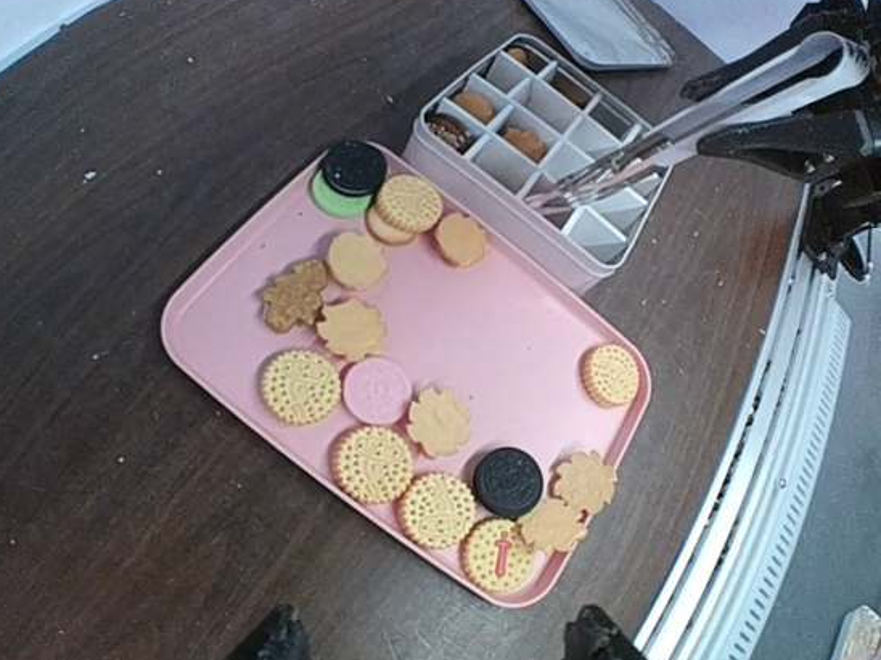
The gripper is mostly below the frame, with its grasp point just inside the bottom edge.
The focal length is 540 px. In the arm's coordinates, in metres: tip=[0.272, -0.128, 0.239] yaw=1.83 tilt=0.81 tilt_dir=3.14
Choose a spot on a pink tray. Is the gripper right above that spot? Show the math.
Pink tray: pixel (494, 333)
Spot straight below the gripper: (336, 568)
Error right in the picture ≈ 0.103 m
Error up in the picture ≈ 0.161 m
Picture right, in the arm's axes = (cos(yaw), sin(yaw)) = (cos(1.83), sin(1.83)) = (-0.256, 0.967)
Picture up, in the arm's axes = (-sin(yaw), cos(yaw)) = (-0.967, -0.256)
Move = error right · picture right + error up · picture up = 0.103 · (-0.256, 0.967) + 0.161 · (-0.967, -0.256) = (-0.182, 0.058) m
New position = tip + move = (0.272, -0.128) + (-0.182, 0.058) = (0.090, -0.070) m
Distance to move = √((-0.182)² + 0.058²) = 0.191 m
Lined up (within 0.02 m)? 0.191 ≥ 0.02, so no
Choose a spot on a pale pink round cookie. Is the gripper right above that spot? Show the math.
Pale pink round cookie: pixel (376, 386)
Spot straight below the gripper: (336, 568)
Error right in the picture ≈ 0.021 m
Error up in the picture ≈ 0.113 m
Picture right, in the arm's axes = (cos(yaw), sin(yaw)) = (cos(1.83), sin(1.83)) = (-0.256, 0.967)
Picture up, in the arm's axes = (-sin(yaw), cos(yaw)) = (-0.967, -0.256)
Move = error right · picture right + error up · picture up = 0.021 · (-0.256, 0.967) + 0.113 · (-0.967, -0.256) = (-0.115, -0.009) m
New position = tip + move = (0.272, -0.128) + (-0.115, -0.009) = (0.157, -0.137) m
Distance to move = √((-0.115)² + (-0.009)²) = 0.115 m
Lined up (within 0.02 m)? 0.115 ≥ 0.02, so no
